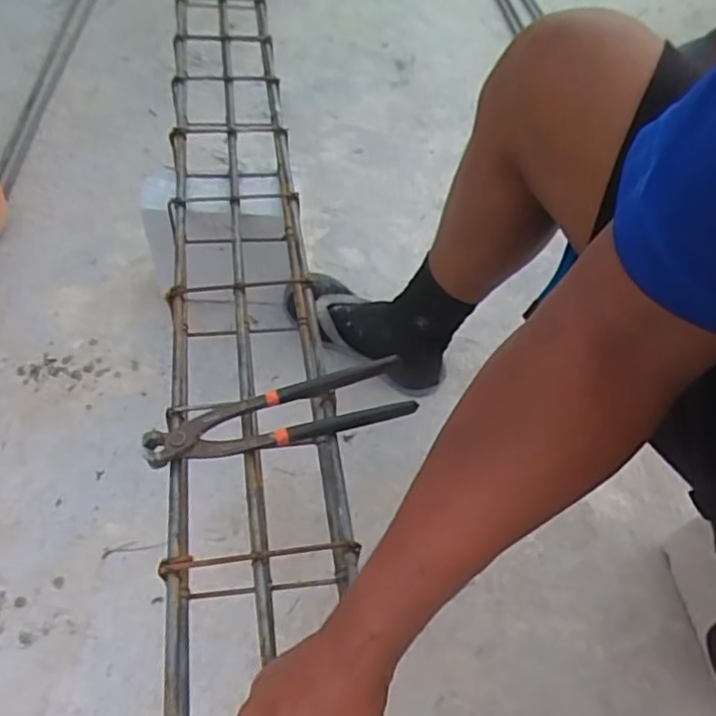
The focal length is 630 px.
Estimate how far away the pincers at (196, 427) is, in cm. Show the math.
Opposite edges: (143, 436), (390, 366)
Real span ≈ 21.7 cm
Apparent span = √((390 − 143)² + (436 − 366)²) = 257 px
Depth = focal length × real span / apparent span = 630 × 21.7 / 257 = 53.2 cm
